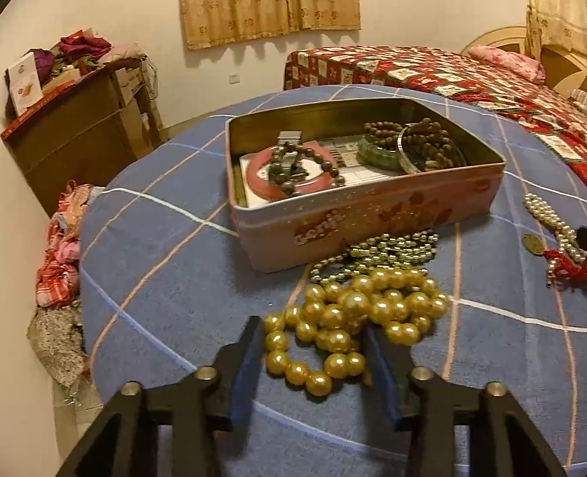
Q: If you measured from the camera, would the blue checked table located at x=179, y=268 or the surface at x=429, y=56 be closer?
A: blue checked table located at x=179, y=268
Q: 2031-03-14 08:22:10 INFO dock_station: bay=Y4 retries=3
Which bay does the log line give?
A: Bay Y4
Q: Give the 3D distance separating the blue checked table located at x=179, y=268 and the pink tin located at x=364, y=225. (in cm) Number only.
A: 12
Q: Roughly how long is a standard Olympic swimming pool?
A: 50 metres
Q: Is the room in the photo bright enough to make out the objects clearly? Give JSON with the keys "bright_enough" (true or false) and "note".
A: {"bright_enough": true, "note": "The scene is evenly lit and the main objects are easy to make out."}
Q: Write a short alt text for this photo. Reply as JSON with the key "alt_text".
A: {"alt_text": "A gripper reaching toward strings of gold beads beside an open box of jewellery on a table"}
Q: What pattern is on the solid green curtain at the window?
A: The curtain at the window isn't green; it's a tan or golden colour.
